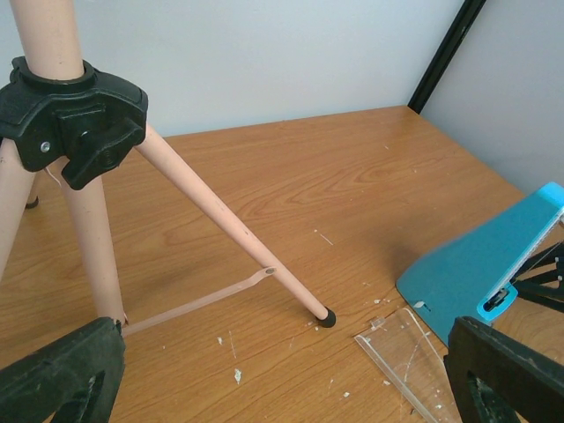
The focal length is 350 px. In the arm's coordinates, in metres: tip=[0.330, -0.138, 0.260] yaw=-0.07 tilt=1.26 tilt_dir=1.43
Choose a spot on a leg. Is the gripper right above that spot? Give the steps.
Leg: at (155, 150)
Spot straight below the gripper: below the image
Error right in the image ≈ -0.061 m
Error up in the image ≈ 0.098 m
Image right, in the arm's axes = (cos(yaw), sin(yaw)) = (cos(-0.07), sin(-0.07)) = (0.998, -0.070)
Image up, in the arm's axes = (-sin(yaw), cos(yaw)) = (0.070, 0.998)
Move = error right × image right + error up × image up = -0.061 × (0.998, -0.070) + 0.098 × (0.070, 0.998) = (-0.054, 0.102) m
Goal = tip + move = (0.330, -0.138) + (-0.054, 0.102) = (0.276, -0.036) m
Distance to move = √((-0.054)² + 0.102²) = 0.115 m
Lined up (within 0.02 m)? 0.115 ≥ 0.02, so no
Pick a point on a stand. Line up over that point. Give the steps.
Stand: at (75, 118)
Spot straight below the gripper: below the image
Error right in the image ≈ -0.087 m
Error up in the image ≈ 0.077 m
Image right, in the arm's axes = (cos(yaw), sin(yaw)) = (cos(-0.07), sin(-0.07)) = (0.998, -0.070)
Image up, in the arm's axes = (-sin(yaw), cos(yaw)) = (0.070, 0.998)
Move = error right × image right + error up × image up = -0.087 × (0.998, -0.070) + 0.077 × (0.070, 0.998) = (-0.081, 0.083) m
Goal = tip + move = (0.330, -0.138) + (-0.081, 0.083) = (0.249, -0.055) m
Distance to move = √((-0.081)² + 0.083²) = 0.116 m
Lined up to begin with (within 0.02 m)? 0.116 ≥ 0.02, so no
